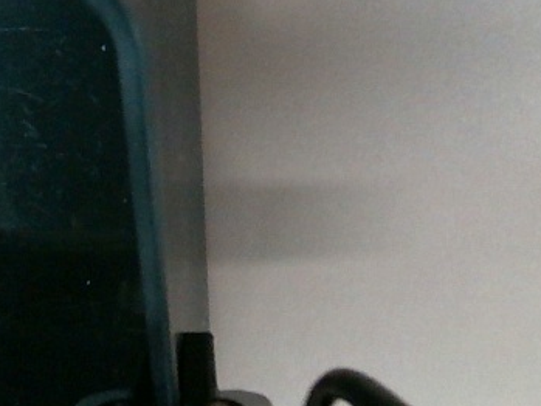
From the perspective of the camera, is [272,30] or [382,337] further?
[382,337]

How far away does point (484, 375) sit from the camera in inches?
9.83

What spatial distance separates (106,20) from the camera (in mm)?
81

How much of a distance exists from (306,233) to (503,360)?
0.095 m

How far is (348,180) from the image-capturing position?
0.207 m

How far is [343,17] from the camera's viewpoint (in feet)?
0.588

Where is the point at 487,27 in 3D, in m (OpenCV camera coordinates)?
(0.065, -0.053, 0.180)

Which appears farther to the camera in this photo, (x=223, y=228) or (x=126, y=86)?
(x=223, y=228)

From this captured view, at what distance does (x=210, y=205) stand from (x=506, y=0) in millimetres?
115

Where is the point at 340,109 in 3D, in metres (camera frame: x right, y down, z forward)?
(0.022, -0.030, 0.194)

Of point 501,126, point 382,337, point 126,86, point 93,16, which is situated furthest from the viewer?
point 382,337

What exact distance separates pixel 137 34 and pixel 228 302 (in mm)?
165

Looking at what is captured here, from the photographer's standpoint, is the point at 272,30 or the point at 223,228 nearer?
the point at 272,30

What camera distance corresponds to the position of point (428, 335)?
24.0 cm

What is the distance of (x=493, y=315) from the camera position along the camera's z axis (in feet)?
0.769

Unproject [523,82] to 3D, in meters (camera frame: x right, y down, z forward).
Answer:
(0.078, -0.037, 0.189)

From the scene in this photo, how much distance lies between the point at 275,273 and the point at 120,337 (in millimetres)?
66

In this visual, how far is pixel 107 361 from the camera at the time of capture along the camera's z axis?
24.1 cm

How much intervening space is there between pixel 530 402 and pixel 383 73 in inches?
6.04

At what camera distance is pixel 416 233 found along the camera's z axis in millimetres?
217

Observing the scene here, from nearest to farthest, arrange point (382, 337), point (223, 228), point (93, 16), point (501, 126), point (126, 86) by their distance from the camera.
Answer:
point (126, 86), point (93, 16), point (501, 126), point (223, 228), point (382, 337)

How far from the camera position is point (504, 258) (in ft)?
0.726

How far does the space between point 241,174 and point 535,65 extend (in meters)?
0.099
